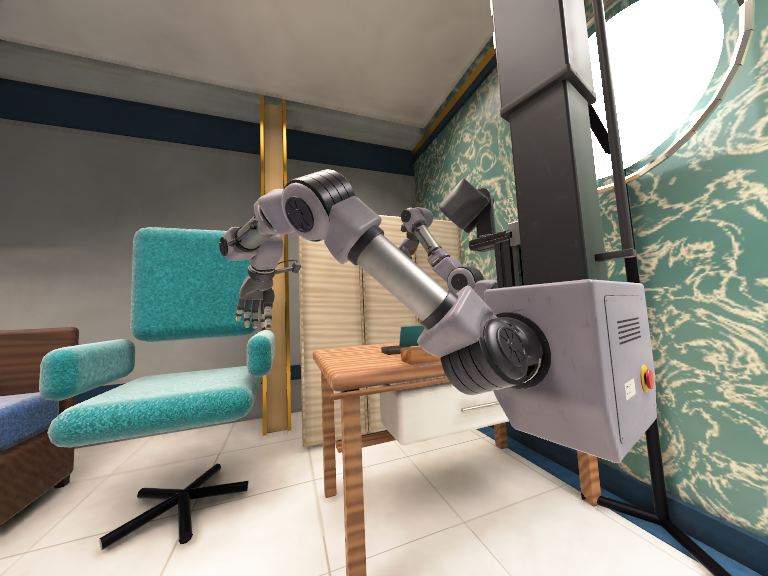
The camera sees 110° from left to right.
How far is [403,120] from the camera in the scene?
299.4 centimetres

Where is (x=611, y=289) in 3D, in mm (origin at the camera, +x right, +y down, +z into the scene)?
(349, 2, 415)

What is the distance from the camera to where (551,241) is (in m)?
0.494

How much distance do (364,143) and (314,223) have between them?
10.582 feet

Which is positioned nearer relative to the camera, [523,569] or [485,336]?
[485,336]

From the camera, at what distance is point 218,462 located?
1.811 meters

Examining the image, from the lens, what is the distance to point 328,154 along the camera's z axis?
9.910ft

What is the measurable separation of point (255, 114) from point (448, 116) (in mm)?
1896

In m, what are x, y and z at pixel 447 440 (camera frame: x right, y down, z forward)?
(0.462, 1.110, 1.967)

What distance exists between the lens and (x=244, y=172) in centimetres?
271.9

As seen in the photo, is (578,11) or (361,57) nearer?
(578,11)

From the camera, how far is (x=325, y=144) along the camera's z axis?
9.907 ft

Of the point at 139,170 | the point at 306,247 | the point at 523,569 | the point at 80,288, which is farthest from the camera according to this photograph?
the point at 139,170

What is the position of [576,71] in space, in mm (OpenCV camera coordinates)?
(341, -383, 478)

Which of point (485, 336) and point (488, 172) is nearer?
point (485, 336)

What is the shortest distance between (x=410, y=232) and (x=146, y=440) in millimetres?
2761

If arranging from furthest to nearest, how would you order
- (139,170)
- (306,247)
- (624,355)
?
1. (139,170)
2. (306,247)
3. (624,355)

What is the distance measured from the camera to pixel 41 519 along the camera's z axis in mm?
1354

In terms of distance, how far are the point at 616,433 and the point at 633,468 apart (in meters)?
1.420

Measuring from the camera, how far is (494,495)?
1.375 meters

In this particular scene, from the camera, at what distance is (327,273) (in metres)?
2.089

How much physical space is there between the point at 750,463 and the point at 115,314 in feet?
12.502

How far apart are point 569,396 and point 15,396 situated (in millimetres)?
2620
